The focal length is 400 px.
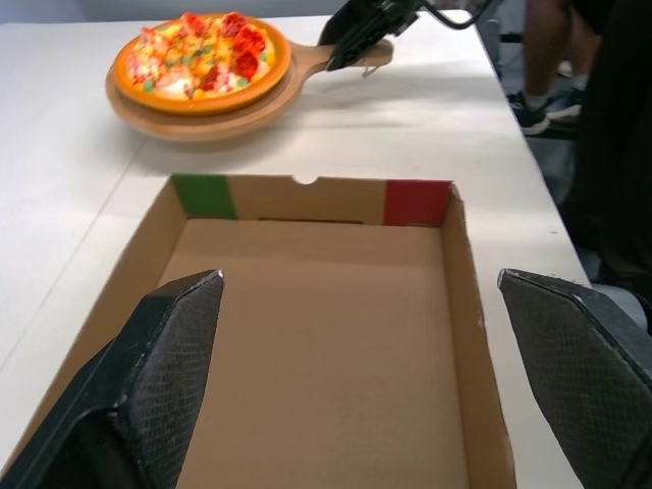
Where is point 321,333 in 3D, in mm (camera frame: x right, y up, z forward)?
(-4, -57, 260)

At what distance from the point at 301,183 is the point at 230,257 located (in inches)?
3.07

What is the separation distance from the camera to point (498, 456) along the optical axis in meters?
0.175

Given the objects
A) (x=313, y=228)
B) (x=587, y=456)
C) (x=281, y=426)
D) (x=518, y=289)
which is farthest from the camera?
(x=313, y=228)

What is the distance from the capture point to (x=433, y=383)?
0.775 feet

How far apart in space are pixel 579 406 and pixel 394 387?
0.175 m

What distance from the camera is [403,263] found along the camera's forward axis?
0.296 metres

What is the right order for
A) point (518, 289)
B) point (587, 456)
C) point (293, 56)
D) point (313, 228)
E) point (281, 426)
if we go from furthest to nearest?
point (293, 56)
point (313, 228)
point (281, 426)
point (518, 289)
point (587, 456)

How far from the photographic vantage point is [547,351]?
80 mm

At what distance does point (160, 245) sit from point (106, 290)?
0.214 feet

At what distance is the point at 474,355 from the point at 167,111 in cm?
30.8

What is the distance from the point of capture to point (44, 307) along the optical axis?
292 mm

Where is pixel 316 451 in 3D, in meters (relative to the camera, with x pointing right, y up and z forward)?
(-0.006, -0.110, 0.214)

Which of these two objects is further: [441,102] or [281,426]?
[441,102]

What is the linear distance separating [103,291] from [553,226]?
326mm

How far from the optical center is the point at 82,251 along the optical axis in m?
0.327

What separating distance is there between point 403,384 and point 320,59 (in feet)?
1.068

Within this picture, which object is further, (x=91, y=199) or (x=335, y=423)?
(x=91, y=199)

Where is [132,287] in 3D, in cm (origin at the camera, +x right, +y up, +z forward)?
(-13.0, -2.8, 26.7)

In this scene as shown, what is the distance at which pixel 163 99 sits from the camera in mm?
345

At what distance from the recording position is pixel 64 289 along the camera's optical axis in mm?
301

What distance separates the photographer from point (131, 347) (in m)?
0.063
